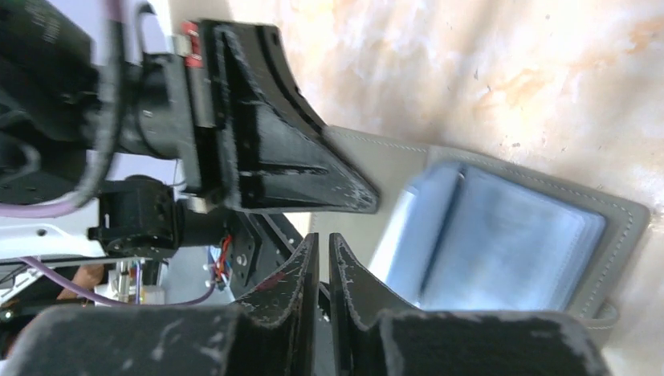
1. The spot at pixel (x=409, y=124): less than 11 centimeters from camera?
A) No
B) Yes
A)
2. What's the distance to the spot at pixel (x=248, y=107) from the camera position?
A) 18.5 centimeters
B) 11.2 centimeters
A)
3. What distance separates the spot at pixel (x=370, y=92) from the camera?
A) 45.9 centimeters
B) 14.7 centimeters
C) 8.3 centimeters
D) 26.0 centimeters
D)
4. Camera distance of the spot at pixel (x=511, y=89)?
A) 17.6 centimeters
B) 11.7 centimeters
A)
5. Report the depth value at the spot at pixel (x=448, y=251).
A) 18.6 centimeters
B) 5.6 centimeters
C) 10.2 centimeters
A)
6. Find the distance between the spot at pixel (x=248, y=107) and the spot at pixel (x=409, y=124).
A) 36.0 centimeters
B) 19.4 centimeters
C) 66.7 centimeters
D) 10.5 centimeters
D)
